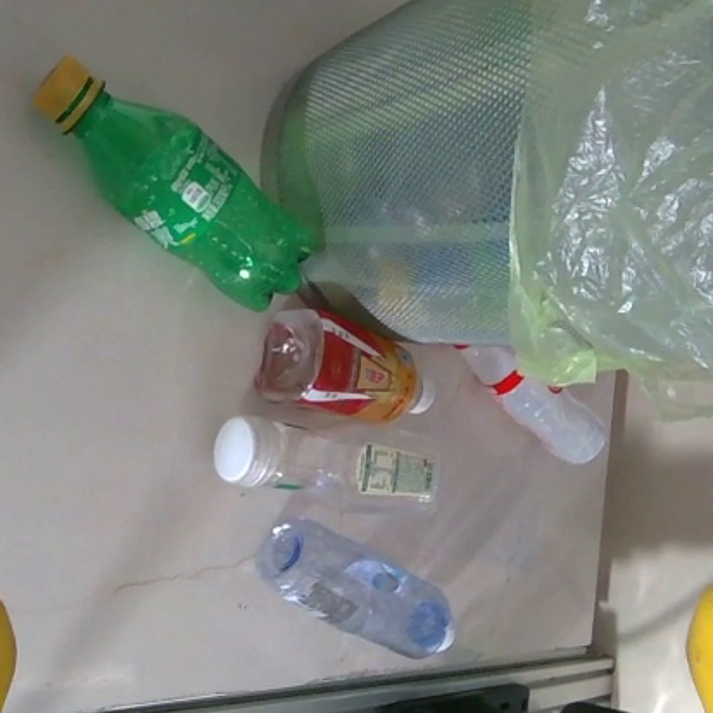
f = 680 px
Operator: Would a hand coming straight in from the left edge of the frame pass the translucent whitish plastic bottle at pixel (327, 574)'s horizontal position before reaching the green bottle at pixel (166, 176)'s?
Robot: no
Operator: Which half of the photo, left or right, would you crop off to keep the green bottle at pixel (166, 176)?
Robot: right
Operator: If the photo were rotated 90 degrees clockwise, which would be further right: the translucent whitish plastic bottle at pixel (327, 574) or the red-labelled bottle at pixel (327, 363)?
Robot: the red-labelled bottle
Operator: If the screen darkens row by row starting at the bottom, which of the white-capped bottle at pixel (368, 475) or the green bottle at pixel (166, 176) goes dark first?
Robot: the white-capped bottle
